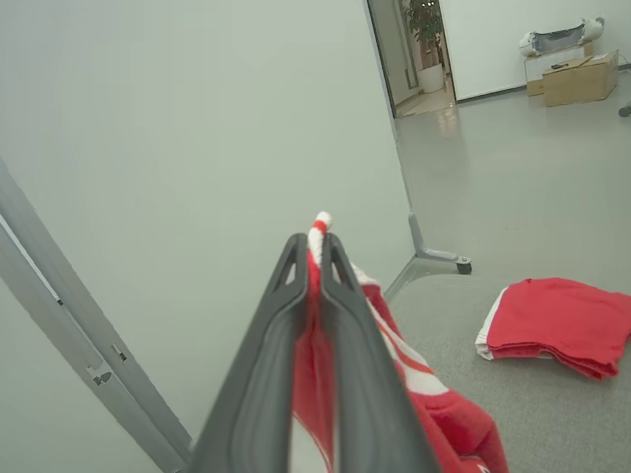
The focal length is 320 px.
Input: Need the farther of the white partition at column 178, row 131 and the point at column 470, row 18 from the camera.
Output: Between the white partition at column 178, row 131 and the point at column 470, row 18, the greater distance from the camera belongs to the point at column 470, row 18.
Input: does the point at column 344, row 197 sit further than 150cm away from the lens
Return a boolean.
Output: false
Input: Which is farther from the spot the photo was taken from, the point at column 129, row 405 or the point at column 359, row 22?
Output: As for the point at column 129, row 405 and the point at column 359, row 22, the farther away is the point at column 359, row 22.
Input: Depth order question: does the point at column 604, row 68 come after the point at column 154, row 307 going away from the camera? Return a boolean.
Output: true
Input: Where along the depth axis is the point at column 288, row 67, counting from the camera?
Output: The point at column 288, row 67 appears at a camera distance of 71.4cm.
Input: dist the point at column 288, row 67 to the white partition at column 178, row 131?
Output: Taking depth into account, the point at column 288, row 67 and the white partition at column 178, row 131 are 31.5cm apart.
